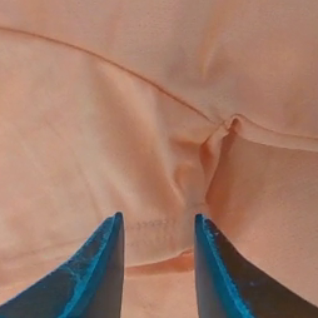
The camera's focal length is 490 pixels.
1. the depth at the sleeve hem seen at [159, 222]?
About 199 millimeters.
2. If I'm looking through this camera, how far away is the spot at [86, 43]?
About 208 millimeters from the camera.
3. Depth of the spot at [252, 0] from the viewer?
Roughly 170 millimeters from the viewpoint.
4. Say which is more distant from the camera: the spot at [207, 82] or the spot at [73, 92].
I think the spot at [73, 92].
